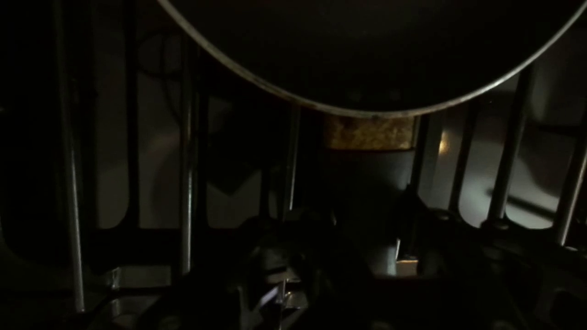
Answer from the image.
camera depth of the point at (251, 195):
21.8 cm
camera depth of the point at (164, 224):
21.8 cm
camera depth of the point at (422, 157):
21.9 cm
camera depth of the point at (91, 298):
18.3 cm
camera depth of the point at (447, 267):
9.7 cm
